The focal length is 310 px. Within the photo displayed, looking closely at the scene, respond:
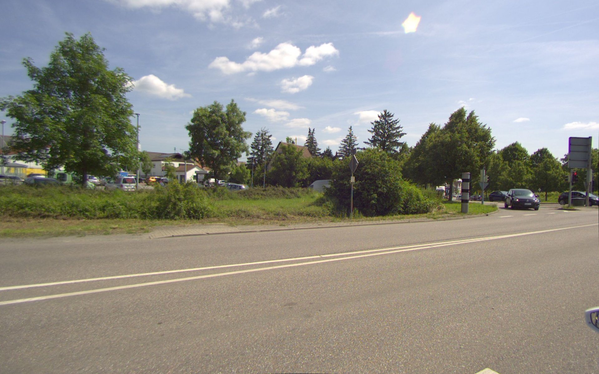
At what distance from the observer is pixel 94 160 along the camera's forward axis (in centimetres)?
1853

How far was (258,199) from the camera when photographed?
23.4 m

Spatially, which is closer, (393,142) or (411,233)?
(411,233)

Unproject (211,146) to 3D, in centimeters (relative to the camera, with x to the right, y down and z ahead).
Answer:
(-725, -333, 2484)

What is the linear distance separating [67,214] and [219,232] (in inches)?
304

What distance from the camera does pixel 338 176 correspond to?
23136mm

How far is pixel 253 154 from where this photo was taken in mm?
71940

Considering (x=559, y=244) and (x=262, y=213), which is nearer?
(x=559, y=244)

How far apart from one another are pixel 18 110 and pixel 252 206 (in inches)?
498

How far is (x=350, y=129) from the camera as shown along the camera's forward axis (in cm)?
7173

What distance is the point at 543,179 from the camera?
63.5 m

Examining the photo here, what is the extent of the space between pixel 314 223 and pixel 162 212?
717cm

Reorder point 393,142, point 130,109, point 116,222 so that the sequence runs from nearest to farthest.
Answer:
point 116,222, point 130,109, point 393,142

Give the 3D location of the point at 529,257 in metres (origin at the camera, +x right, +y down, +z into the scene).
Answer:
(5.02, 1.45, 6.77)

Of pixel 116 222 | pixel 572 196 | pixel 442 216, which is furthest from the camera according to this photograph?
pixel 572 196

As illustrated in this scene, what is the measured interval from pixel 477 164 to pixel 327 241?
29.5 metres

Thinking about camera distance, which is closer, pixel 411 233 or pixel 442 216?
pixel 411 233

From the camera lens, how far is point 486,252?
726 cm

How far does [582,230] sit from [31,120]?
27699 millimetres

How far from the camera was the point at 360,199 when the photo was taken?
20.2m

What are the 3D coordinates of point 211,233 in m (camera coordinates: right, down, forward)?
(-2.67, 1.27, 9.12)

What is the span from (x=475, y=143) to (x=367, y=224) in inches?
965

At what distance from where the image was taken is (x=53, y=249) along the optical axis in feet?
21.8
